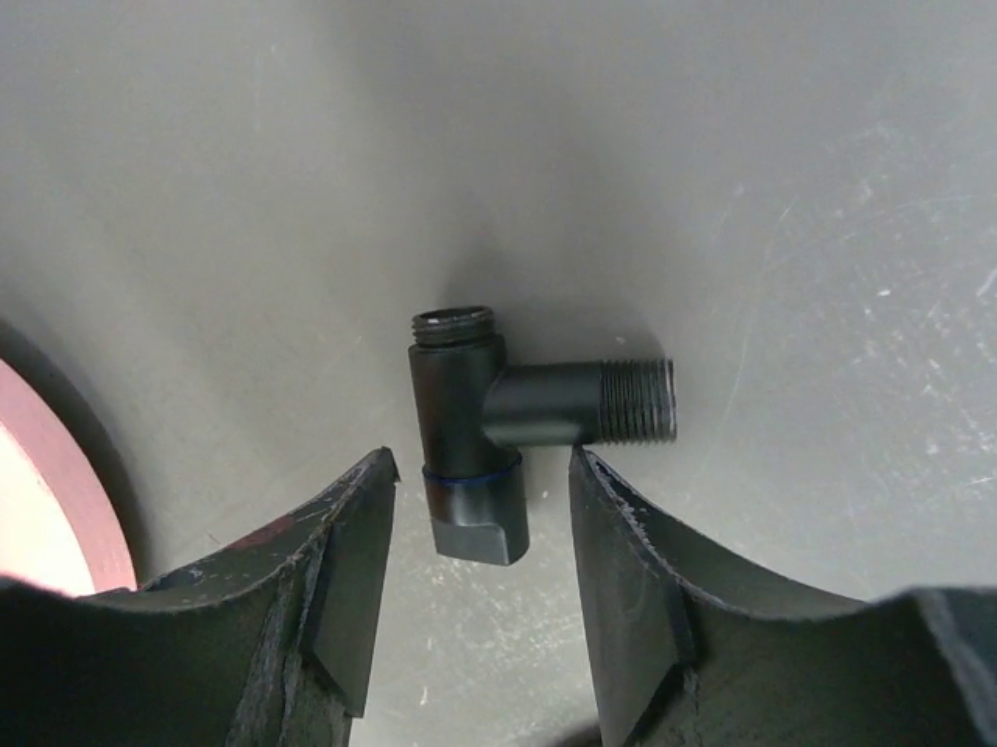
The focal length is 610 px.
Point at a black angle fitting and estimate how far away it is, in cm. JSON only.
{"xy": [483, 408], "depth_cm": 14.0}
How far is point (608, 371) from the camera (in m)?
0.139
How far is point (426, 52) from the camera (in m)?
0.142
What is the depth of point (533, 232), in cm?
14.8
